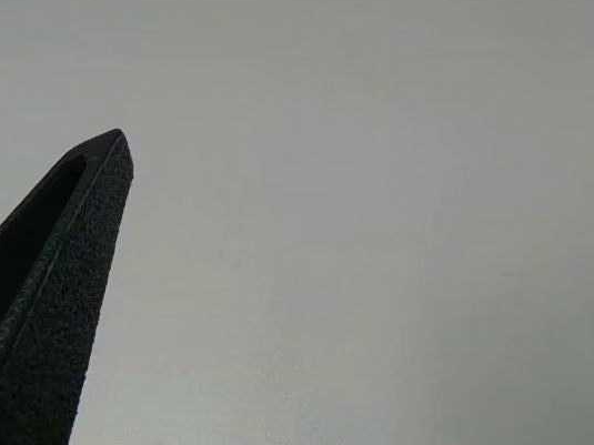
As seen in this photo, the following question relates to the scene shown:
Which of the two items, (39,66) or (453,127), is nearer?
(453,127)

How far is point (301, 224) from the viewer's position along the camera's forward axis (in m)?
0.288

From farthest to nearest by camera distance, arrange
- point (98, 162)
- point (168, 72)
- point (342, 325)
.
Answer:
point (168, 72) → point (342, 325) → point (98, 162)

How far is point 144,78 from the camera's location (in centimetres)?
36.4

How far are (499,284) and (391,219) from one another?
0.051 metres

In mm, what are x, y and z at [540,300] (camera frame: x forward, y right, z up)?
(250, 86, -27)

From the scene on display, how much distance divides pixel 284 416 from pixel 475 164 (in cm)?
13.2

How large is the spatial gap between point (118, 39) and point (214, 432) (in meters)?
0.239

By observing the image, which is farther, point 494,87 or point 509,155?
point 494,87

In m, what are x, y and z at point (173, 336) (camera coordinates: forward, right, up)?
(0.261, -0.043, -0.040)

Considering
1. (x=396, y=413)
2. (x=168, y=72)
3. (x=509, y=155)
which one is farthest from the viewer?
(x=168, y=72)

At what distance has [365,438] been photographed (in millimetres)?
226

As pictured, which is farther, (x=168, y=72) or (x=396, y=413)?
(x=168, y=72)

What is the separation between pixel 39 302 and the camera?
87mm

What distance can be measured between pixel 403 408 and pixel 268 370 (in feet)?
0.156

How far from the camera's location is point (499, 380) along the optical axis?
9.16 inches

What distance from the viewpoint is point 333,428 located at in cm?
23.0

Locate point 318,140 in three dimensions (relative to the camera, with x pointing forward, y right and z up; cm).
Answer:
(31.8, 1.0, 3.7)

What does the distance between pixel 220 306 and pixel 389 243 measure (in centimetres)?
6.8

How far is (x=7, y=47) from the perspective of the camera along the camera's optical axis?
399 mm

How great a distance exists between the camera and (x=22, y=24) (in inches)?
16.19

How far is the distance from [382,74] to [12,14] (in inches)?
8.88

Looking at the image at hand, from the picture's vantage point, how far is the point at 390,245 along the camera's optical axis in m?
0.275
